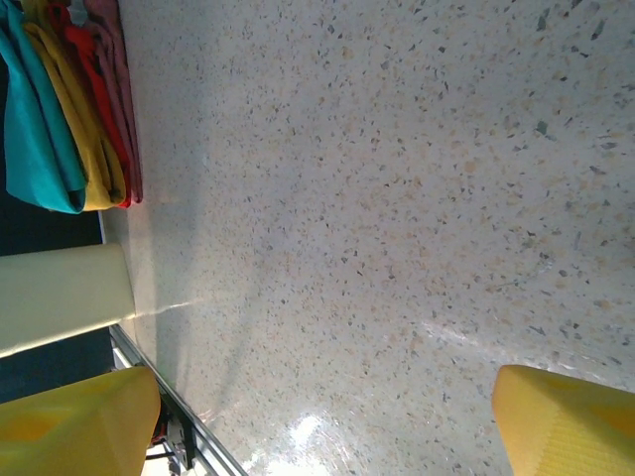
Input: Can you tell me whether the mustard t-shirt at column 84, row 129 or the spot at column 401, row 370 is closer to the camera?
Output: The spot at column 401, row 370.
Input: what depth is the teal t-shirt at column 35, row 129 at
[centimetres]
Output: Approx. 38.2 centimetres.
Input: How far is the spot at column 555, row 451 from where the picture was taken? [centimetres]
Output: Approx. 7.1 centimetres.
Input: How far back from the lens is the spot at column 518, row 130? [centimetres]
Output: Approx. 12.8 centimetres.
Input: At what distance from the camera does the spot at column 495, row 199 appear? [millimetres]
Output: Approx. 138 millimetres.
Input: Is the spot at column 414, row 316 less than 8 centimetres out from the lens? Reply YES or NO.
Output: NO.
